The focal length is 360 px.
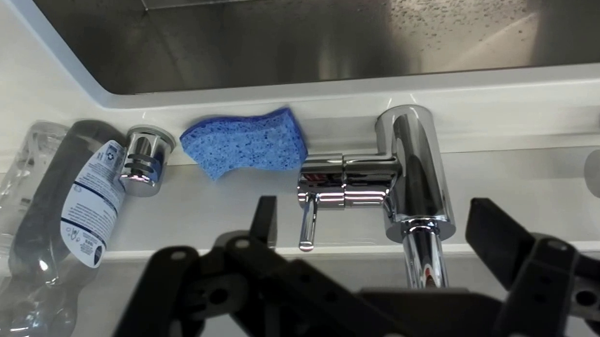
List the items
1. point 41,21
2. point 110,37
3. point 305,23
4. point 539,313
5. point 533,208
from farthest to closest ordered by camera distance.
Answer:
point 305,23
point 110,37
point 533,208
point 41,21
point 539,313

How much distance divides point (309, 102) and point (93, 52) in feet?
0.661

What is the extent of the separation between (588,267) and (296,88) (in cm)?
25.0

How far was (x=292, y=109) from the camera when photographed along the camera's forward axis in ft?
1.062

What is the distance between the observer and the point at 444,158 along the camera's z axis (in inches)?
14.53

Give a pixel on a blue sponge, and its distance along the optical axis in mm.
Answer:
(248, 143), 338 mm

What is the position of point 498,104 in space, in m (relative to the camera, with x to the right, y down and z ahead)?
(0.175, -0.056, 0.312)

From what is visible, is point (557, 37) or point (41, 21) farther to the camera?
point (557, 37)

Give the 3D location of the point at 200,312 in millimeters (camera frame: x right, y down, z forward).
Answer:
(-30, 44, 108)

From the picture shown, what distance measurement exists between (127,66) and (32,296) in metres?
0.223

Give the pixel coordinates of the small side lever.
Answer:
(308,223)

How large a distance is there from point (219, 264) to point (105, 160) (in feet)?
0.883

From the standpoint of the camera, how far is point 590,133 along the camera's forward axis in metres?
0.339

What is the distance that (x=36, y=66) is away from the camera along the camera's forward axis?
290 mm

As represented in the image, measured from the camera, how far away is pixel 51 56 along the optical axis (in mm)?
281

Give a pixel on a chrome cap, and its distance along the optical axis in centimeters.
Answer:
(148, 161), 33.6 centimeters

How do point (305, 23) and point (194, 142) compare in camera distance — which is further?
point (305, 23)

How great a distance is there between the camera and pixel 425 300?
91 millimetres

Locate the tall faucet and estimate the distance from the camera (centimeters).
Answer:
[414, 170], 28.4 centimeters

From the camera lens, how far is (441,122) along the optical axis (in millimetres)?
334

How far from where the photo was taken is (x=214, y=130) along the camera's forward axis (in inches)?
12.77
